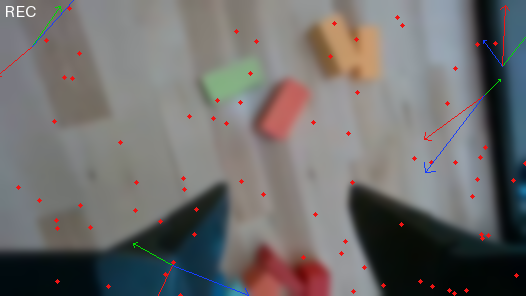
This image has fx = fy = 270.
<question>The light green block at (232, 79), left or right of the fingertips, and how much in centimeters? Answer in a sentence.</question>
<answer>I'd say 4.6 centimeters to the left.</answer>
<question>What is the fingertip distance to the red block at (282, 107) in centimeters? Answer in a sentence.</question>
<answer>It measures 17.6 centimeters.</answer>
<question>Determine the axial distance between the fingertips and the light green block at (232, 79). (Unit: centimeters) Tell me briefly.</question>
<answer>Approximately 18.3 centimeters.</answer>
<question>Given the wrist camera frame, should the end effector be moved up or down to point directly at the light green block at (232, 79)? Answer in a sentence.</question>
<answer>Nudge it up.</answer>
